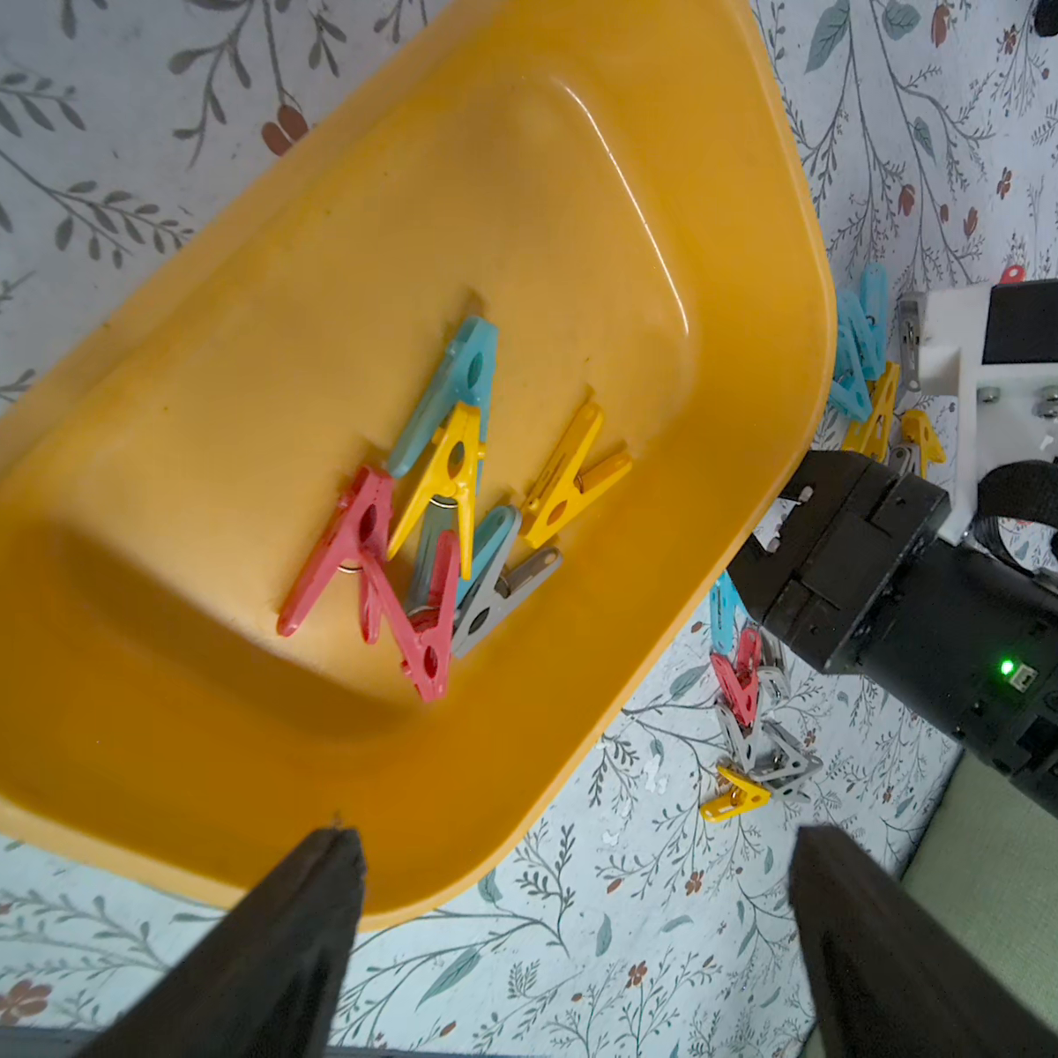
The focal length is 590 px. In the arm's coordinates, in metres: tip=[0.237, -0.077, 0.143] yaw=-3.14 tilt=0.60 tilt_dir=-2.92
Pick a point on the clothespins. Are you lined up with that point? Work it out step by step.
Clothespins: pixel (426, 530)
Where the gripper would land, going straight down: (378, 579)
Gap right in the image ≈ 0.018 m
Gap up in the image ≈ 0.011 m
Image right, in the arm's axes = (cos(yaw), sin(yaw)) = (cos(-3.14), sin(-3.14)) = (-1.000, -0.002)
Image up, in the arm's axes = (-sin(yaw), cos(yaw)) = (0.002, -1.000)
Move = gap right × image right + gap up × image up = 0.018 × (-1.000, -0.002) + 0.011 × (0.002, -1.000) = (-0.018, -0.011) m
New position = tip + move = (0.237, -0.077) + (-0.018, -0.011) = (0.219, -0.088) m
Length of the move = √((-0.018)² + (-0.011)²) = 0.021 m
Lined up (within 0.02 m)? 0.021 ≥ 0.02, so no
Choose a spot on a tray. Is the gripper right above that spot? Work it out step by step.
Tray: pixel (152, 597)
Where the gripper would land, going straight down: (378, 579)
Gap right in the image ≈ -0.059 m
Gap up in the image ≈ 0.006 m (as if seen from straight overhead; perspective puts the point's pixel below the landing spot)
Image right, in the arm's axes = (cos(yaw), sin(yaw)) = (cos(-3.14), sin(-3.14)) = (-1.000, -0.002)
Image up, in the arm's axes = (-sin(yaw), cos(yaw)) = (0.002, -1.000)
Move = gap right × image right + gap up × image up = -0.059 × (-1.000, -0.002) + 0.006 × (0.002, -1.000) = (0.059, -0.006) m
New position = tip + move = (0.237, -0.077) + (0.059, -0.006) = (0.296, -0.083) m
Length of the move = √(0.059² + (-0.006)²) = 0.059 m
Lined up (within 0.02 m)? 0.059 ≥ 0.02, so no
